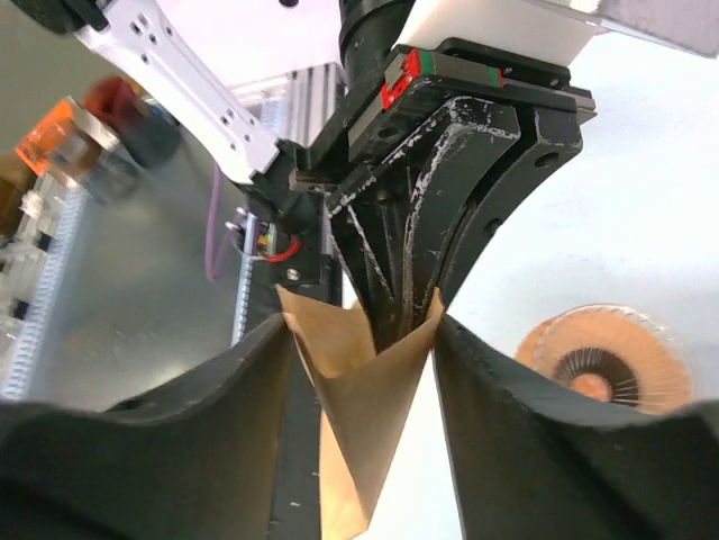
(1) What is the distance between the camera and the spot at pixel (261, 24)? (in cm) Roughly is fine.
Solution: 69
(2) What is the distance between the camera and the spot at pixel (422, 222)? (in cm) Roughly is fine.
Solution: 15
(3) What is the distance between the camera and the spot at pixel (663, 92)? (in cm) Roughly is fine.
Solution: 57
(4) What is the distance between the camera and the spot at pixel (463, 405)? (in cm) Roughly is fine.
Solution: 10
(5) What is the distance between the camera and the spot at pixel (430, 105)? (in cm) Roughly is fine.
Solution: 12
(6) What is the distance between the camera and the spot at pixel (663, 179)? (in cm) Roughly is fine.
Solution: 52
